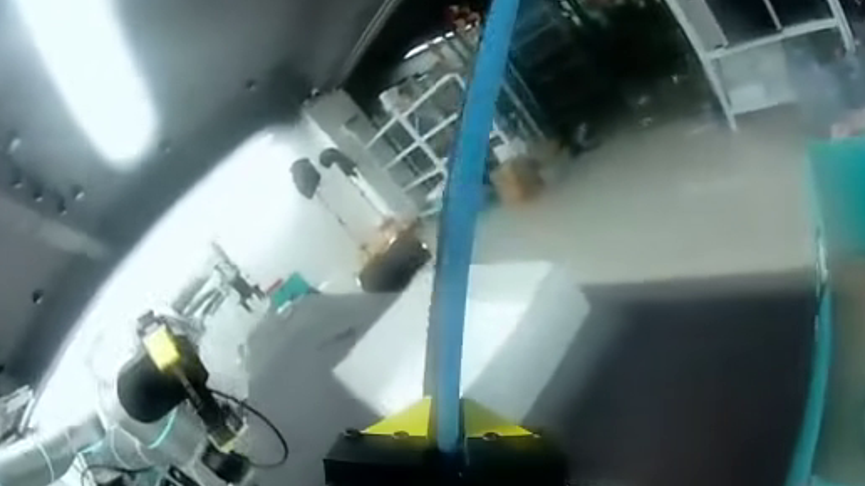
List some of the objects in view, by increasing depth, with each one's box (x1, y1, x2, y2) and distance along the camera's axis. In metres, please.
1. white box: [334, 261, 588, 422]; 0.404 m
2. cardboard box: [491, 156, 545, 206]; 3.152 m

